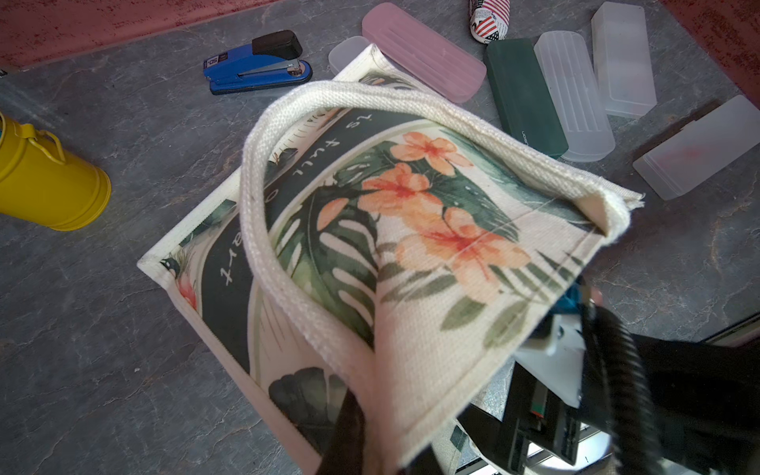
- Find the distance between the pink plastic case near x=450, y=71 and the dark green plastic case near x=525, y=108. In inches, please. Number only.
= 5.0
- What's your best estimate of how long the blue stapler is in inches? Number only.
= 5.7
